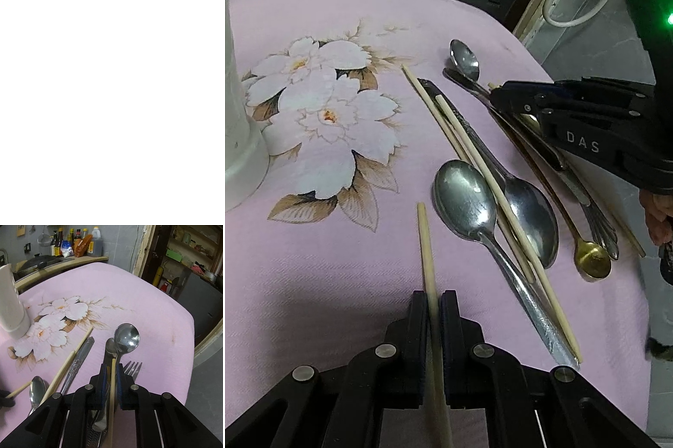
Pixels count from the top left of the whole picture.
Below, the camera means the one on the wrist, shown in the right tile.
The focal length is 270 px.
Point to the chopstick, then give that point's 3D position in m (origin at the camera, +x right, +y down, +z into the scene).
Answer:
(429,252), at (-0.010, 0.015, 0.140)

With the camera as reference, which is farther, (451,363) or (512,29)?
(512,29)

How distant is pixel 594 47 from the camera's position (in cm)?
60.8

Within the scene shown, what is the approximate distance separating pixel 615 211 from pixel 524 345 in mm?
151

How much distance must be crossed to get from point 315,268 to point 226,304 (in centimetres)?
5.4

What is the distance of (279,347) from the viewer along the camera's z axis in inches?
3.73

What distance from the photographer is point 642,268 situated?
7.55 inches

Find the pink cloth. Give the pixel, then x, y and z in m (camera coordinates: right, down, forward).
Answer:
[256,308], at (-0.092, 0.040, 0.098)

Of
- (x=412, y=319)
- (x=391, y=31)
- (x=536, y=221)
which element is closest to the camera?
(x=412, y=319)

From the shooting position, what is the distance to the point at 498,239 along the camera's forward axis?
158 mm

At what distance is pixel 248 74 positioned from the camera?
151 millimetres

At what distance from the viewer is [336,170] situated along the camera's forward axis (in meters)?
0.14

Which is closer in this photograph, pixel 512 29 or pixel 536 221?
pixel 536 221

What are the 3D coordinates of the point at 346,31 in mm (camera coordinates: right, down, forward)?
(-101, -201, 207)

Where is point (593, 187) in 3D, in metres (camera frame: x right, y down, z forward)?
(0.127, -0.032, 0.205)

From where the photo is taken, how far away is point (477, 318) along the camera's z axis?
0.14 meters

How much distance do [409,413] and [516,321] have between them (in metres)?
0.08

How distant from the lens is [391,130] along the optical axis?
0.566 feet

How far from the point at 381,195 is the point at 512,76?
215 millimetres
